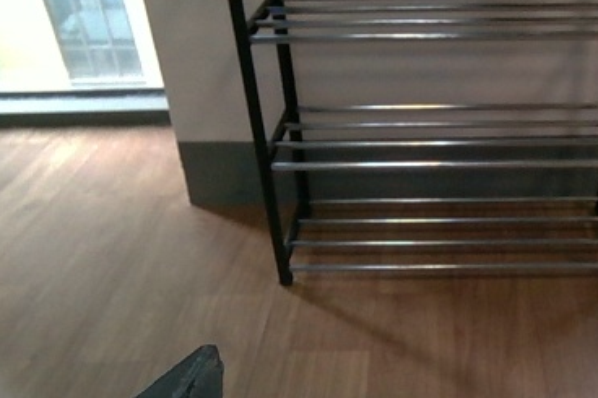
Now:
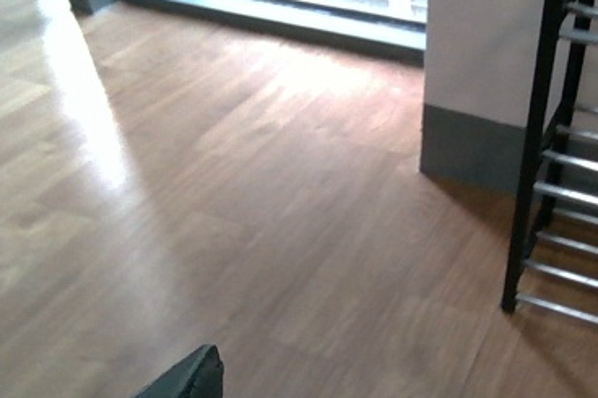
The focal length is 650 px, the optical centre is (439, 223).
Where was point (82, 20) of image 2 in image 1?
out of view
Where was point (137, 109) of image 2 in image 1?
out of view
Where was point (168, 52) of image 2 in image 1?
out of view
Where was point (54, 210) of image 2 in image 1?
out of view
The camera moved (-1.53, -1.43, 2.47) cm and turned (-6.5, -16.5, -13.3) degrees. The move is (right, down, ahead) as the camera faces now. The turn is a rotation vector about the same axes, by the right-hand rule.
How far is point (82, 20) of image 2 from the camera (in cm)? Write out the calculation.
Match in image 1: out of view, so can't triangulate
Depth by eye ≈ 148.2 cm
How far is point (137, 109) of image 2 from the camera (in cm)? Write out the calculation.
Match in image 1: out of view, so can't triangulate
Depth by eye ≈ 116.9 cm
